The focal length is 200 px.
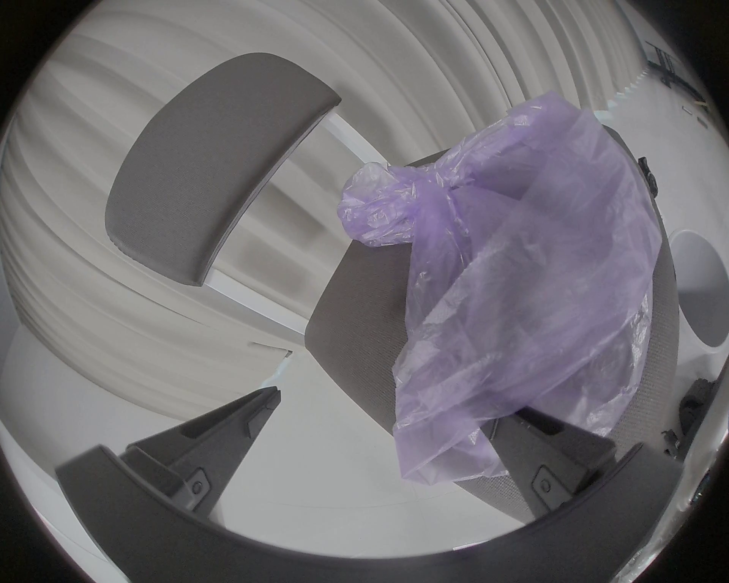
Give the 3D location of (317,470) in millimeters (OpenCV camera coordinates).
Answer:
(-193, 721, 613)

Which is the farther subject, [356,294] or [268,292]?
[268,292]

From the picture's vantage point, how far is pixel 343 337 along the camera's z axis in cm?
21.1

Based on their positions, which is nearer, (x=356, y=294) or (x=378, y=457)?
(x=356, y=294)

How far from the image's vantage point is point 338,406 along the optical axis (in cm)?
72.1

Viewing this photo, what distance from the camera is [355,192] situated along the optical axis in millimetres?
210

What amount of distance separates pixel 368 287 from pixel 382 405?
0.127 metres

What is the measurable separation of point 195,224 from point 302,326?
8.17 inches

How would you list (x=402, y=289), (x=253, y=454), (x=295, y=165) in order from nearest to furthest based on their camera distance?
(x=402, y=289)
(x=295, y=165)
(x=253, y=454)

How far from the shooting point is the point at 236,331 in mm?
776

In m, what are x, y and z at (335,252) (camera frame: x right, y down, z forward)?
(-0.099, -0.138, 0.654)

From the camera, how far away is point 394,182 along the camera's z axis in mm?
188

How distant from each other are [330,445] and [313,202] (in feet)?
2.896

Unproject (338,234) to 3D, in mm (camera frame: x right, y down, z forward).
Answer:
(-90, -200, 656)

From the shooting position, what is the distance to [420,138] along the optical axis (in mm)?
465

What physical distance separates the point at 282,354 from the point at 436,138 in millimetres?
1267

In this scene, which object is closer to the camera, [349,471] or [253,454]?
[349,471]

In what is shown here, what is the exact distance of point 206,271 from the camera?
212 mm

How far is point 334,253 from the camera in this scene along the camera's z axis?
65.1cm

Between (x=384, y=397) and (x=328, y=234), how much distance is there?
57.7 cm

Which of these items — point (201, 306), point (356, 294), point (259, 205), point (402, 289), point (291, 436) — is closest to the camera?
point (402, 289)

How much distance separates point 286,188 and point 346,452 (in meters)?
0.901

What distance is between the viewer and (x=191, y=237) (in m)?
0.184
